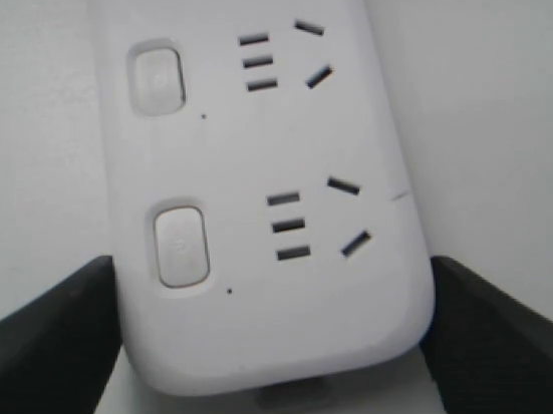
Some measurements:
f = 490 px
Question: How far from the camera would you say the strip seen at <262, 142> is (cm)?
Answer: Roughly 12.7 cm from the viewpoint.

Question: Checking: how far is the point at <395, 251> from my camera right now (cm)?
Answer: The point at <395, 251> sits about 11.9 cm away.

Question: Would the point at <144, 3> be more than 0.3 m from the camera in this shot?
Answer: No.

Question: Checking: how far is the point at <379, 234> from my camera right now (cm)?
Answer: Depth: 12.0 cm.

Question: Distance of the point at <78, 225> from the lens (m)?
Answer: 0.147 m or so.

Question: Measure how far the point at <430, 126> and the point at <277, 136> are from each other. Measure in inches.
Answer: Somewhere around 2.1 in.

